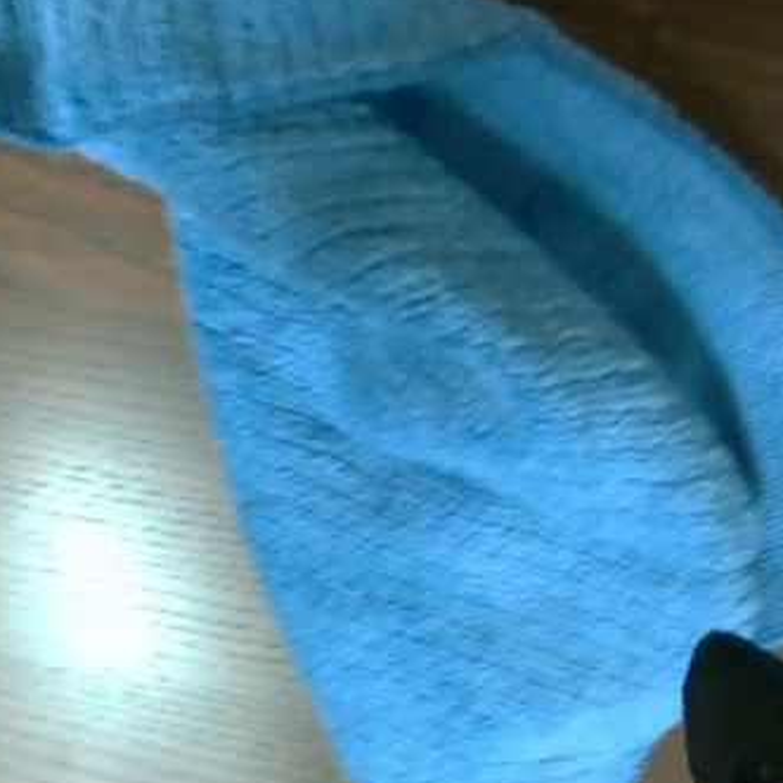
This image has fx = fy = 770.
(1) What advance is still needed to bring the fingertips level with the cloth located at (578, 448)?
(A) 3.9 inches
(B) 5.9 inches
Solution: (A)
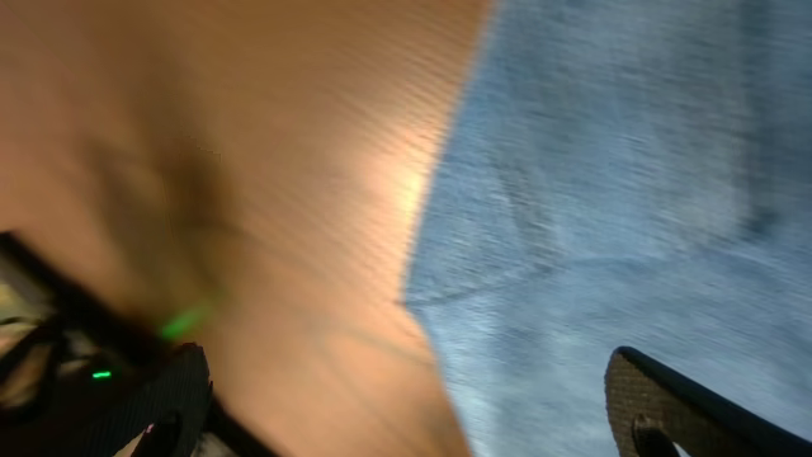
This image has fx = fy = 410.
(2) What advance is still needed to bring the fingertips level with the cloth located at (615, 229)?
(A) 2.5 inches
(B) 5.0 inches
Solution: (A)
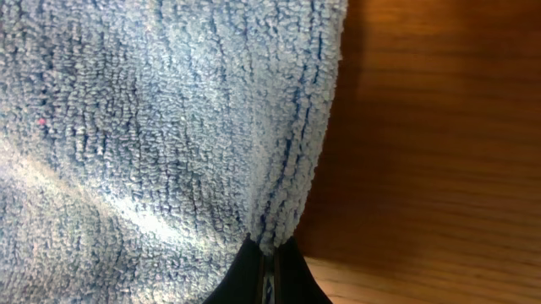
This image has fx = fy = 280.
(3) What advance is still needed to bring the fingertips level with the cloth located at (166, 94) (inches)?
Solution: 0.9 inches
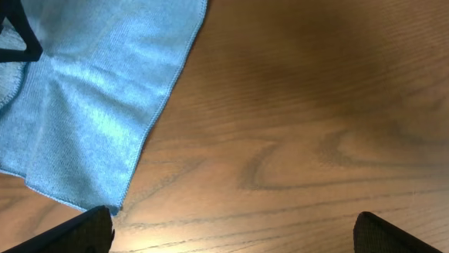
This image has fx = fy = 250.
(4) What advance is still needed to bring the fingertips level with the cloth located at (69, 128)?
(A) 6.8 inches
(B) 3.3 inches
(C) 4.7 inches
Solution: (A)
